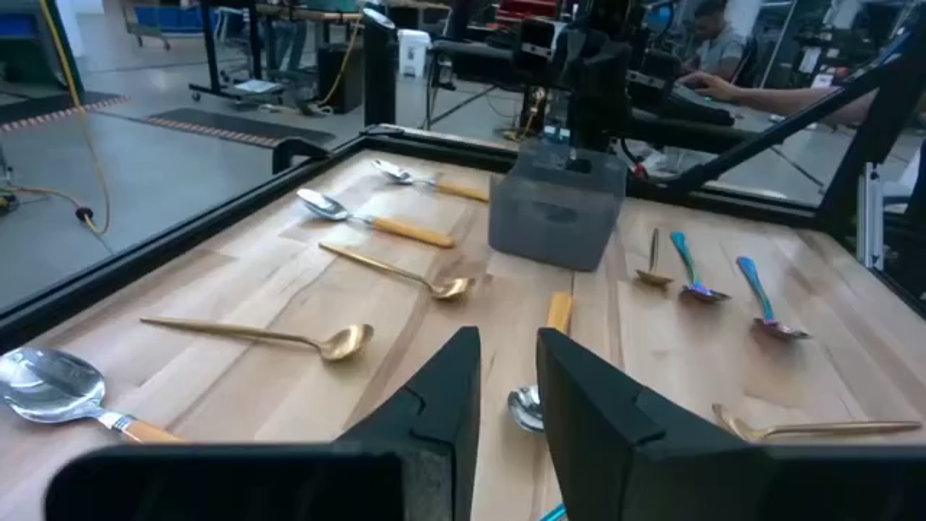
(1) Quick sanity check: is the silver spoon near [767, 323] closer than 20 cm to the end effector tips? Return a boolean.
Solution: false
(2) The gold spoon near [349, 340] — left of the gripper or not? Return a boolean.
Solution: true
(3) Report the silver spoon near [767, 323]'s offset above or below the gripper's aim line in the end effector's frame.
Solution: down 13.8 cm
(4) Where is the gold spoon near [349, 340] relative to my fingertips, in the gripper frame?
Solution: left 9.4 cm, then down 10.9 cm, then forward 19.7 cm
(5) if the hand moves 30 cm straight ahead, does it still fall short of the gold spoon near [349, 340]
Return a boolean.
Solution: false
